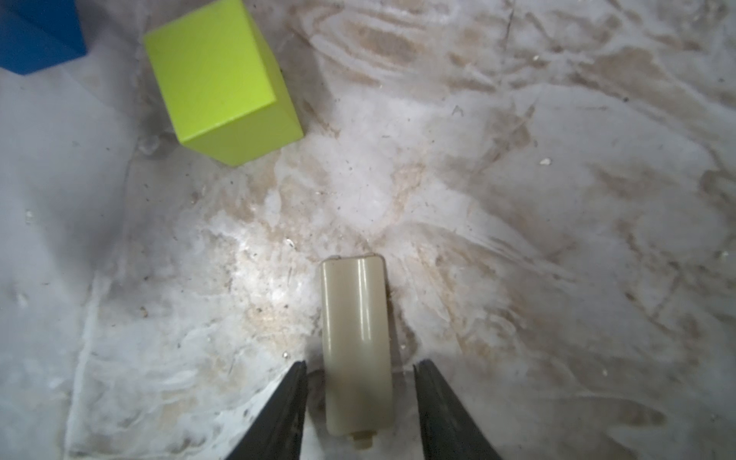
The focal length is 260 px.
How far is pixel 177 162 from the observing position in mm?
101

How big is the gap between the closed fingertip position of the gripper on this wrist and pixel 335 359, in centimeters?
1.1

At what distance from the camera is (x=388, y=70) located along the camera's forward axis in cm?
9.8

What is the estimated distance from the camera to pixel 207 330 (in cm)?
10.1

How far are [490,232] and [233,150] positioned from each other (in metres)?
0.10

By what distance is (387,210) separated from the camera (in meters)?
0.10

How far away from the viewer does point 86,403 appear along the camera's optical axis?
0.10m

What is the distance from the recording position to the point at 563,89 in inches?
3.79

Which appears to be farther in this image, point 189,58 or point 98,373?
point 98,373

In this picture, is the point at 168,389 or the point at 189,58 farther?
the point at 168,389

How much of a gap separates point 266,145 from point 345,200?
34 mm

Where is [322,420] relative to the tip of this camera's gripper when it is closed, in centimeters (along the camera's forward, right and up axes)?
(0.5, -1.4, -1.9)

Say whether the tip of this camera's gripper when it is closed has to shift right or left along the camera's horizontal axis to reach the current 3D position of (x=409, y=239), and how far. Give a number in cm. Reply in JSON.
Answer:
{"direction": "right", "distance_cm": 1.9}

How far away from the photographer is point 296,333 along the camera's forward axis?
99mm

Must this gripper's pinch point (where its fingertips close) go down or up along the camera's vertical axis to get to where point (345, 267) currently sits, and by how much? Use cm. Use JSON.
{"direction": "up", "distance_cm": 3.7}

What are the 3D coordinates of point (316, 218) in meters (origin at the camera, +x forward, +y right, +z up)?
(0.099, -0.017, 0.003)

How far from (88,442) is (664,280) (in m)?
0.23

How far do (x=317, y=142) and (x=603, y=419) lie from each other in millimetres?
144

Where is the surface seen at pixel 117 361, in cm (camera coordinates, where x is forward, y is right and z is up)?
(10.2, -9.6, -5.0)

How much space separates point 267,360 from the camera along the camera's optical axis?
0.327 ft

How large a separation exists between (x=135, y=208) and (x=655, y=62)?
204 millimetres

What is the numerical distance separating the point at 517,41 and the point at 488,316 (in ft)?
0.32

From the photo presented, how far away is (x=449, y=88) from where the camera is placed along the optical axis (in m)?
0.10

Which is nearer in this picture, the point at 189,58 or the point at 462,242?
the point at 189,58

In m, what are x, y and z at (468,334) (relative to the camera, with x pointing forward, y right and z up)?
(0.097, 0.040, -0.038)
